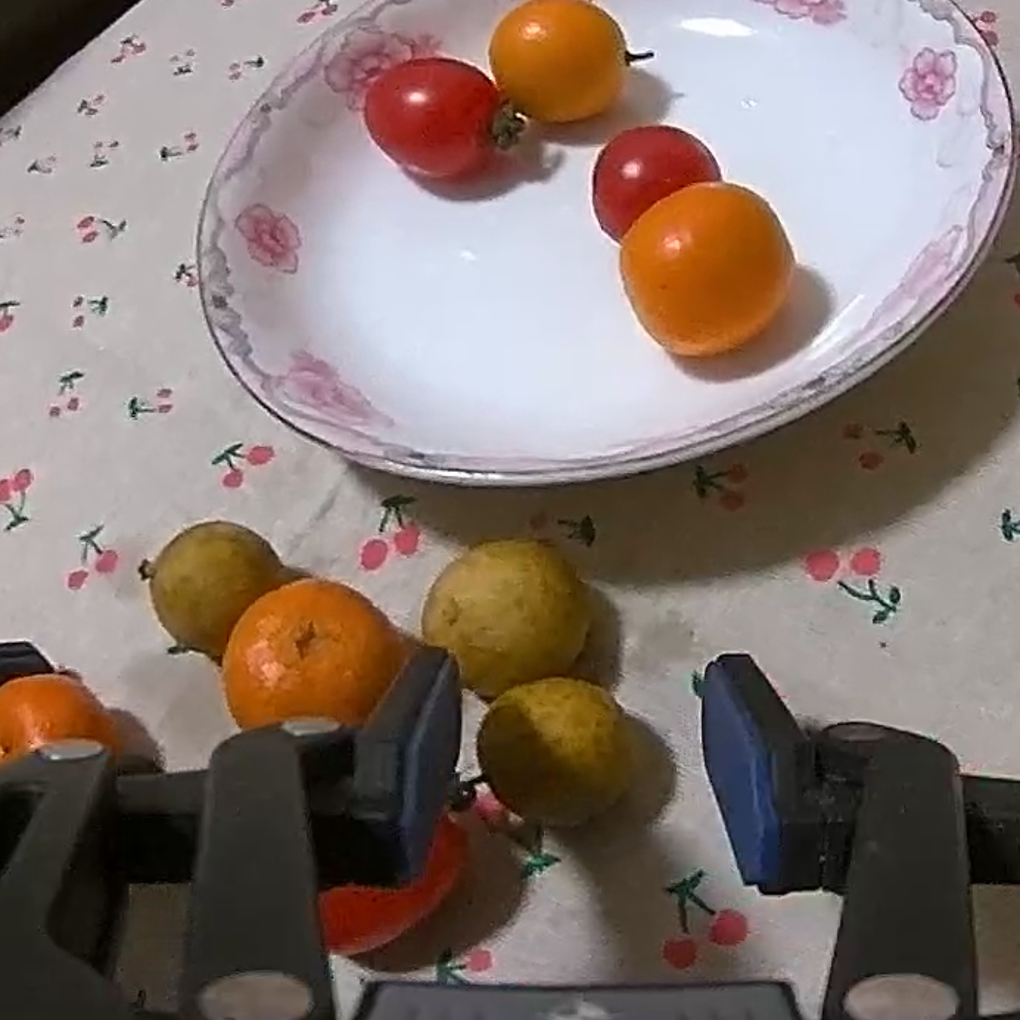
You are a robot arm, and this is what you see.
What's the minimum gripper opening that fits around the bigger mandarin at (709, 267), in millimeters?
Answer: 33
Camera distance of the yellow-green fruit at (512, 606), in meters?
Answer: 0.184
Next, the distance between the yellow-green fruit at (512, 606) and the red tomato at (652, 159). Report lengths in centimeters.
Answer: 10.2
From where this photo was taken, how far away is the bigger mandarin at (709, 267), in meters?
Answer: 0.208
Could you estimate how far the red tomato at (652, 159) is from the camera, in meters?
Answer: 0.231
